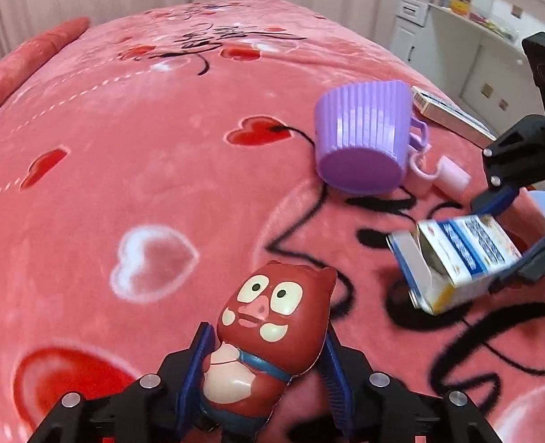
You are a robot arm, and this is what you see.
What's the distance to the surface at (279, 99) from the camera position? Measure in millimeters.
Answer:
256 mm
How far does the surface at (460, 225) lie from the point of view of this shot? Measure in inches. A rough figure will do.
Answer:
5 in
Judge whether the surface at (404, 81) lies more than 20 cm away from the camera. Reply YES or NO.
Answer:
YES
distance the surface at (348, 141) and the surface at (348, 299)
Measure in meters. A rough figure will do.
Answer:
0.08 m
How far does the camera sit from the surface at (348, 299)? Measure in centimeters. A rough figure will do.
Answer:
13 cm
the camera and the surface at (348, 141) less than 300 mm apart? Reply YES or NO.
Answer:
YES
